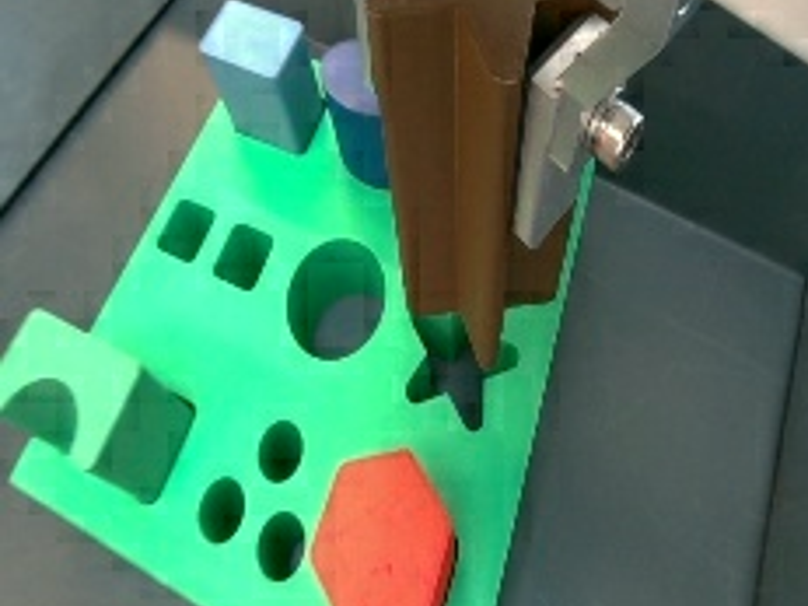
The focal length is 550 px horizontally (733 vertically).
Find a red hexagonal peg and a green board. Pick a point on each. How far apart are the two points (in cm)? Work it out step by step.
Red hexagonal peg: at (383, 551), depth ≈ 19.0 cm
Green board: at (215, 303), depth ≈ 29.1 cm
Difference in the image plane ≈ 11.4 cm
Depth difference = 29.1 − 19.0 = 10.1 cm
Straight-line distance = √(difference in the image plane² + depth difference²) = √(11.4² + 10.1²) = 15.2 cm
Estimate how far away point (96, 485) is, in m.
0.256
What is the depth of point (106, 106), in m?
0.416
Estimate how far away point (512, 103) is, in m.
0.112
